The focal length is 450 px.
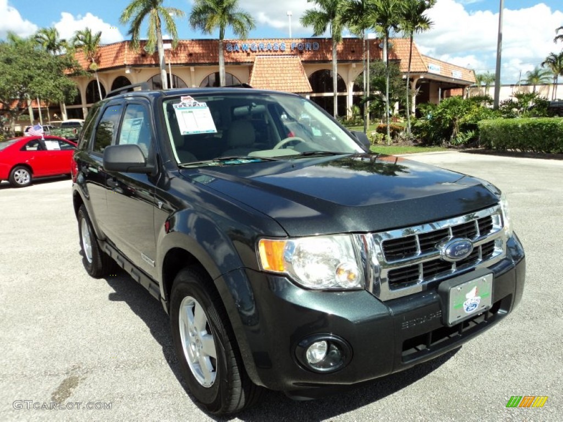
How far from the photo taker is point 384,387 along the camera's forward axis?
9.02ft

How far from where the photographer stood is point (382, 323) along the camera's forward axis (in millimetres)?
2016

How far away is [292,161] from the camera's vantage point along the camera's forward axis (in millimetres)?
3143

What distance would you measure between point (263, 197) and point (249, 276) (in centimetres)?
44

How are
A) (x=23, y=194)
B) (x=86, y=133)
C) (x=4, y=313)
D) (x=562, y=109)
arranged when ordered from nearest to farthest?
(x=4, y=313) → (x=86, y=133) → (x=23, y=194) → (x=562, y=109)

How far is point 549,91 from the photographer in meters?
70.4

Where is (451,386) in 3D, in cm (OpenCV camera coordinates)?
(104, 107, 275)

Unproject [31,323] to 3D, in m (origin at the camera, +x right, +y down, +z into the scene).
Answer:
(-2.17, 0.98, 3.91)

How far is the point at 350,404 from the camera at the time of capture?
103 inches

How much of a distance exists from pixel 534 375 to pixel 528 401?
0.31 meters

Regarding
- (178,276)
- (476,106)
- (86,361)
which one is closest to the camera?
(178,276)

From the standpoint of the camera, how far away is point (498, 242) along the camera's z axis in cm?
259

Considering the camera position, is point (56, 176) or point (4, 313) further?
point (56, 176)

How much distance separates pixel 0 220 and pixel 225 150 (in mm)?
7105

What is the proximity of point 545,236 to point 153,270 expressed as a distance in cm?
513

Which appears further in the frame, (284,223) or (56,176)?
(56,176)

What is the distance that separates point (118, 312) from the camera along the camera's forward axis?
4.07 m

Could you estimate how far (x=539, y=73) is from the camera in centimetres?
7944

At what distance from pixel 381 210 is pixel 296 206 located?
0.40 metres

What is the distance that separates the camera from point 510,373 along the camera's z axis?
113 inches

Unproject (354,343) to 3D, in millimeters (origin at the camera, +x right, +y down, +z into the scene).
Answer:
(324, 586, 1987)

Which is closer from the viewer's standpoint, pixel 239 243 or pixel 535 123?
pixel 239 243

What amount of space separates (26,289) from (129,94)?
2.41 m
